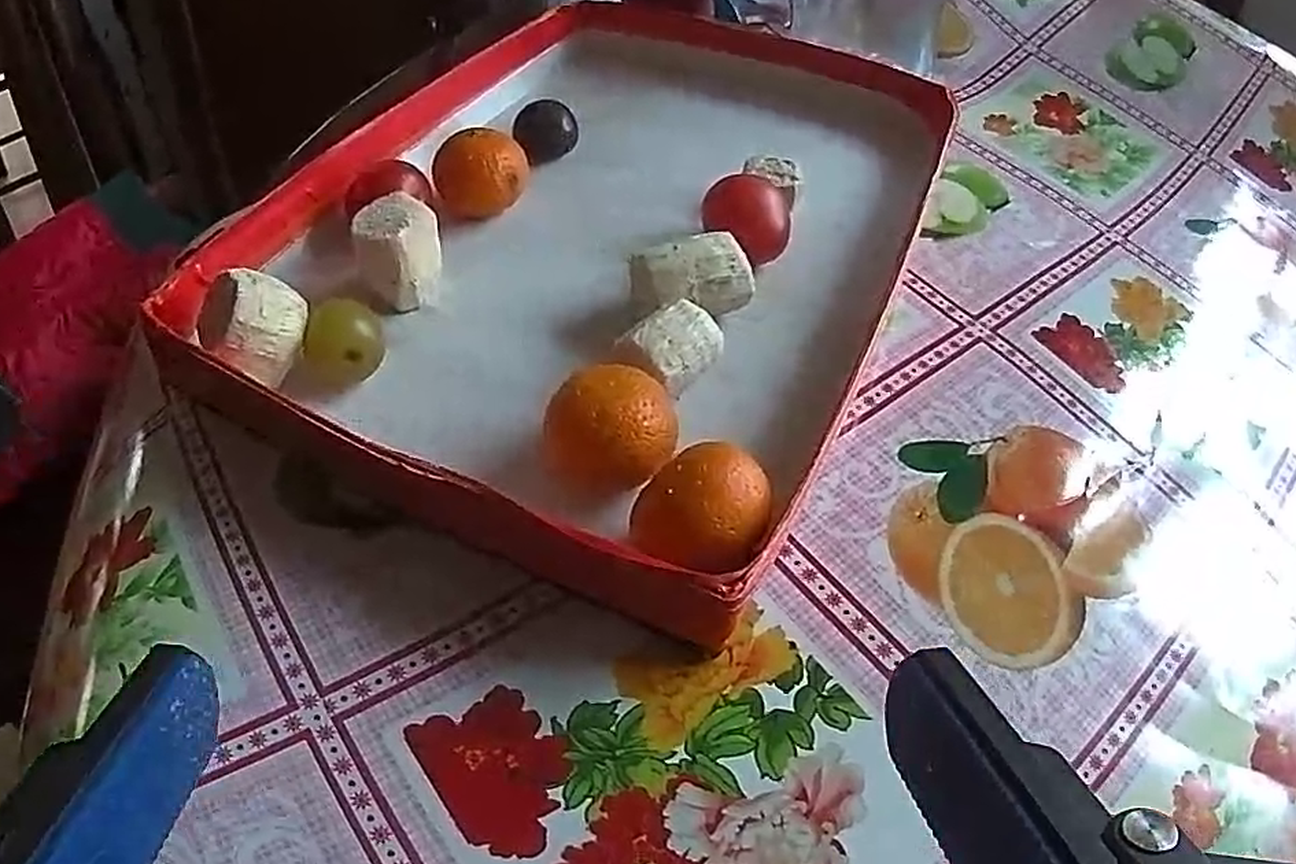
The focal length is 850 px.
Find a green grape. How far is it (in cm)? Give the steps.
Pixel: (346, 344)
Edge pixels: (343, 298), (343, 383)
Apparent size = 383 - 298 = 85 px
Real size ≈ 2.6 cm
Distance from the camera = focal length · real size / apparent size = 850 · 2.6 / 85 = 26.0 cm
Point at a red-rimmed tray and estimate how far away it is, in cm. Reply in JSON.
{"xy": [674, 98], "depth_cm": 38.3}
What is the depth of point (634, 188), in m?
0.33
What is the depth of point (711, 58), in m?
0.40
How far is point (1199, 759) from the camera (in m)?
0.16
